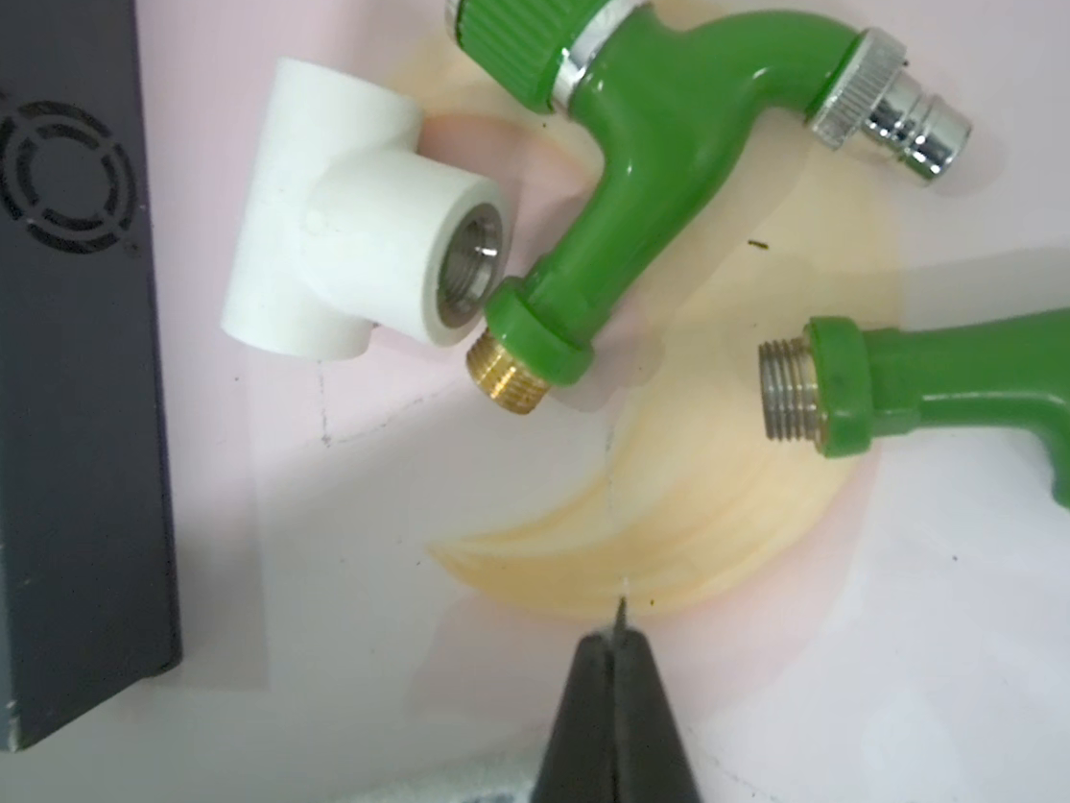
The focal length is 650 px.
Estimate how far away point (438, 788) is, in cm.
17.3
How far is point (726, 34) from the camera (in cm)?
13.4
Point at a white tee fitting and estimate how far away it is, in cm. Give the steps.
Location: (344, 219)
Edges: (247, 198), (507, 255)
Span in the image = sqrt((507 - 247)^2 + (255 - 198)^2) = 266 px
Actual span: about 5.9 cm
Distance = focal length * actual span / span in the image = 650 * 5.9 / 266 = 14.4 cm
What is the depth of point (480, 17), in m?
0.13
